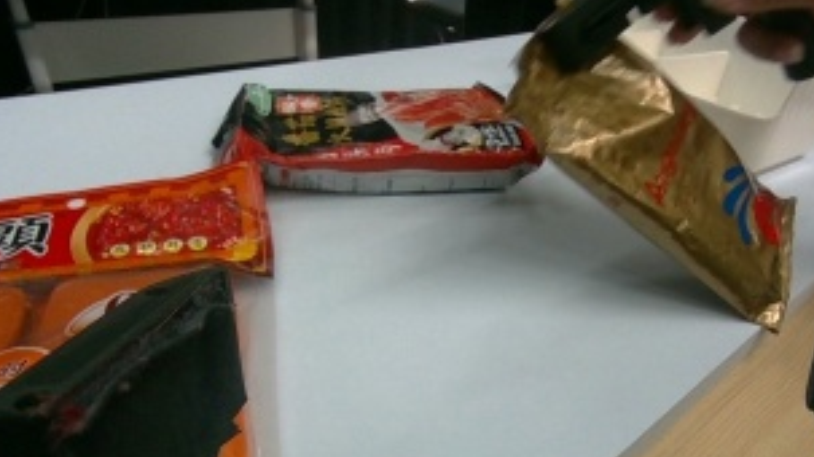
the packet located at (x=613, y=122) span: 7 inches.
